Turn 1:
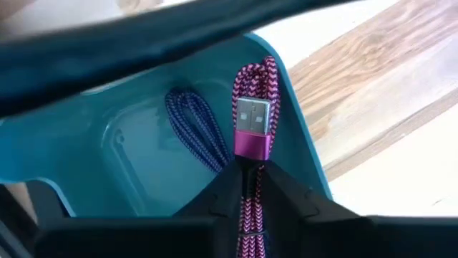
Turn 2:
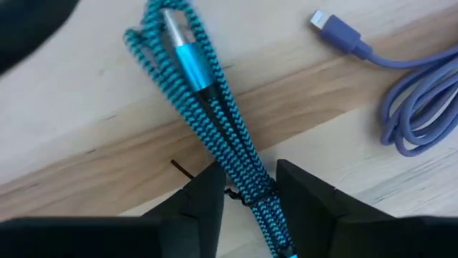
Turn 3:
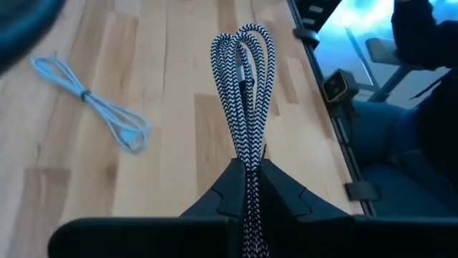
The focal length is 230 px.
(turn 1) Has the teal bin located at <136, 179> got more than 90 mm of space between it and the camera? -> Yes.
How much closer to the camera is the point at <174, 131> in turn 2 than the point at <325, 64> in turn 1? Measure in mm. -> 91 mm.
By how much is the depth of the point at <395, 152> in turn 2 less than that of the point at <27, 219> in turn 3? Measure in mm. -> 99 mm.
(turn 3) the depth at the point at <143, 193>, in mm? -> Around 249 mm.
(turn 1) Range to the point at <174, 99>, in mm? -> Around 175 mm.
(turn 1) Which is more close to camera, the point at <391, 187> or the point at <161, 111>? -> The point at <161, 111>.
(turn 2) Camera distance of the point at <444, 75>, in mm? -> Around 96 mm.
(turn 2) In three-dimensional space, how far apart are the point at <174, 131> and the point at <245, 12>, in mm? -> Around 54 mm.
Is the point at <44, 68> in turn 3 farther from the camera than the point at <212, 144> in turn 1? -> Yes.
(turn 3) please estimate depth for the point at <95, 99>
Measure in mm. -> Around 281 mm.
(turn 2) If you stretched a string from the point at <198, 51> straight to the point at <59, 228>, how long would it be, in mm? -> Around 61 mm.
